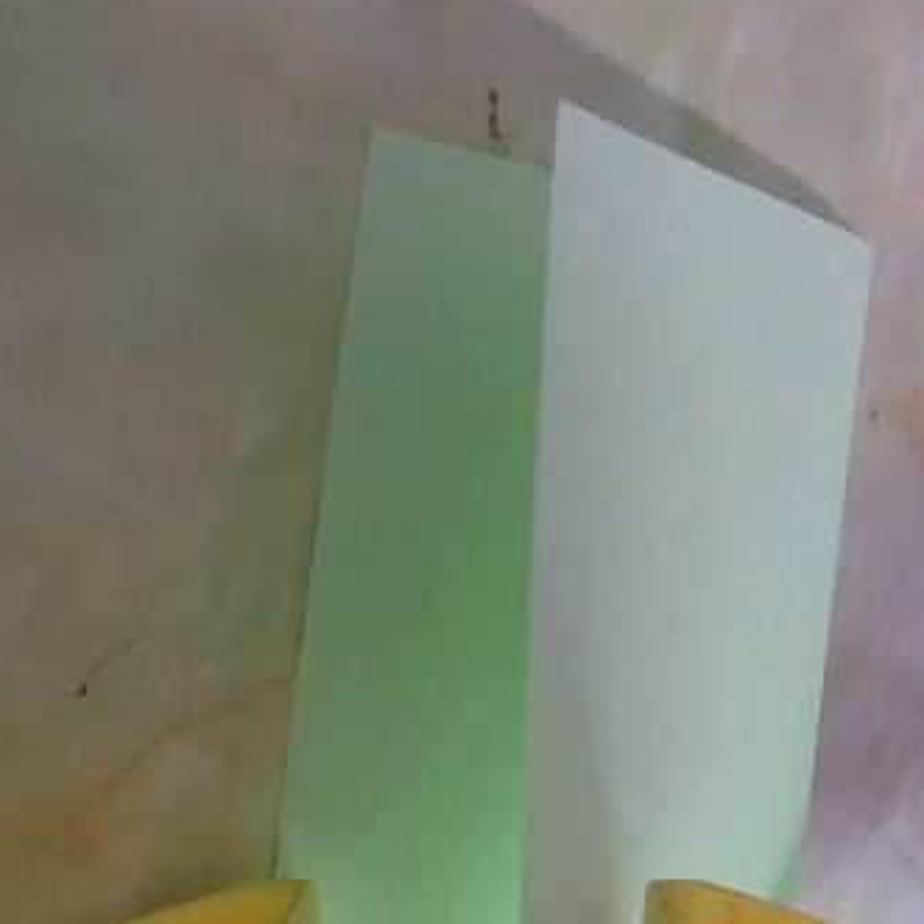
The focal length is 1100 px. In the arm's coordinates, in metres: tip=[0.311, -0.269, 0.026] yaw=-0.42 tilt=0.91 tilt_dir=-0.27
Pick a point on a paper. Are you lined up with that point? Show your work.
Paper: at (400, 813)
Where the gripper would land if lowered vertically: (390, 815)
Offset right in the image ≈ 0.002 m
Offset up in the image ≈ -0.001 m
Image right, in the arm's axes = (cos(yaw), sin(yaw)) = (cos(-0.42), sin(-0.42)) = (0.913, -0.408)
Image up, in the arm's axes = (-sin(yaw), cos(yaw)) = (0.408, 0.913)
Move = offset right · image right + offset up · image up = 0.002 · (0.913, -0.408) + (-0.001) · (0.408, 0.913) = (0.001, -0.002) m
Target = tip + move = (0.311, -0.269) + (0.001, -0.002) = (0.312, -0.271) m
Length of the move = √(0.001² + (-0.002)²) = 0.002 m
Lined up (within 0.02 m)? 0.002 < 0.02, so yes
